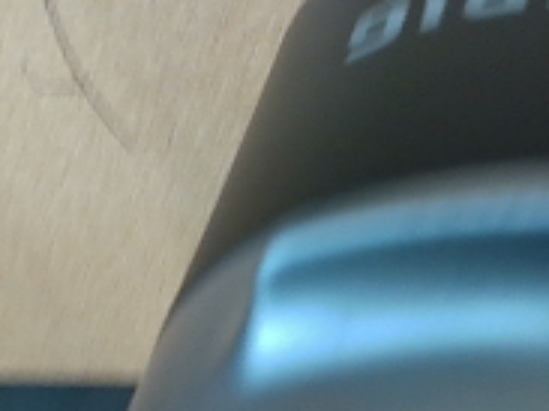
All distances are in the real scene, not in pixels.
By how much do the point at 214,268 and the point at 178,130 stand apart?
359mm

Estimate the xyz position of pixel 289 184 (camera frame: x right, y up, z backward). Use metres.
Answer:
(0.002, 0.002, -0.102)

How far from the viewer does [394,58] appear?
0.11 metres

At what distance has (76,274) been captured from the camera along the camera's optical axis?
1.796 feet

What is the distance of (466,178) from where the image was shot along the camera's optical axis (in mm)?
86

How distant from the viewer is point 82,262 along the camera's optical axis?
1.768ft

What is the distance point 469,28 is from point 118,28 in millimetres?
331

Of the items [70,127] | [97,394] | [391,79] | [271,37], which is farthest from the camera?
[97,394]

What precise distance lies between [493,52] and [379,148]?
0.02 metres

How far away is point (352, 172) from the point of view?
9.6 cm

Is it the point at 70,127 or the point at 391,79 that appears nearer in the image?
the point at 391,79

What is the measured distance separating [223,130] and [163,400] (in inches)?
14.27

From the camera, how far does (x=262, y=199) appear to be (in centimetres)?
10.4

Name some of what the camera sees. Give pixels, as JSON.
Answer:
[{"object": "shiny silver band", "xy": [532, 292]}]

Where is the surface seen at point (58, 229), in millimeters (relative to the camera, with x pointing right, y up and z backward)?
(-120, -14, -524)

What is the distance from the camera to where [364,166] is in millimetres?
96

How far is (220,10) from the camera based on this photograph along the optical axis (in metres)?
0.40

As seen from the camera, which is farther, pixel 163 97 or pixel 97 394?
pixel 97 394
